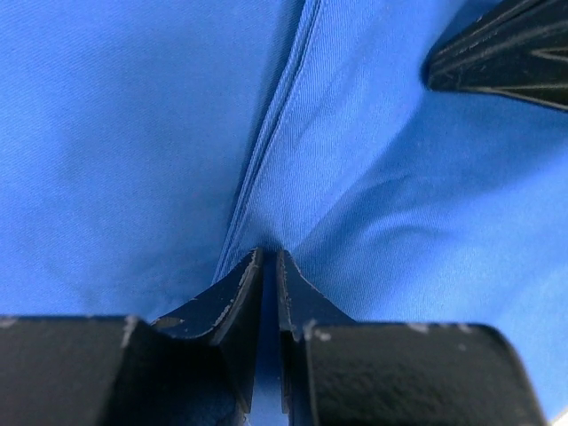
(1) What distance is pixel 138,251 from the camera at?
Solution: around 14.4 cm
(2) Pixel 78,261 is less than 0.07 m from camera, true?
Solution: no
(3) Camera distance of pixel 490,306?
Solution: around 17.2 cm
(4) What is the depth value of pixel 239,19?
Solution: around 12.7 cm
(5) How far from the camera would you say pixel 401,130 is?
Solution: around 15.3 cm
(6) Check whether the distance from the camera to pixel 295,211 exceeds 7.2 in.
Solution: no
